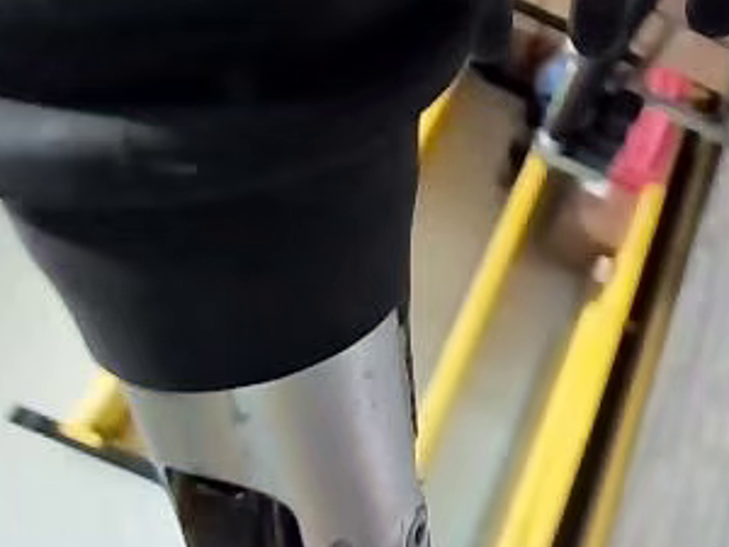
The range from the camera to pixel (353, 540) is 11 cm.
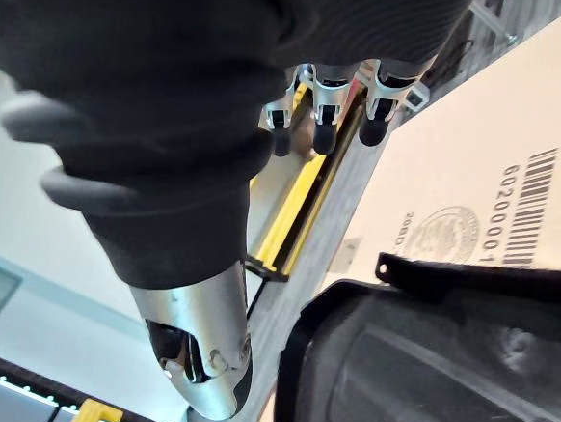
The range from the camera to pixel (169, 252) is 7 cm.
